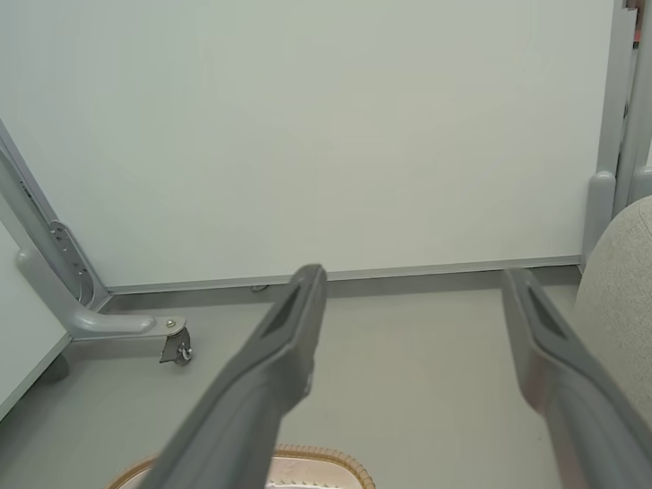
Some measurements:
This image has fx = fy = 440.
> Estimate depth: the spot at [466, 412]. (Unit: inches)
Its depth is about 23.9 inches.
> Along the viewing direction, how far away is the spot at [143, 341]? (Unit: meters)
It's roughly 0.929 meters from the lens.
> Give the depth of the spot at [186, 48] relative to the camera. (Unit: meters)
Estimated at 0.671 meters.
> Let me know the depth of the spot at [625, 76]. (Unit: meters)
I'd say 0.554 meters.
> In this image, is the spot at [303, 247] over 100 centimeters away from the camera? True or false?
false
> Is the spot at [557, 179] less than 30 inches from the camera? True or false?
true
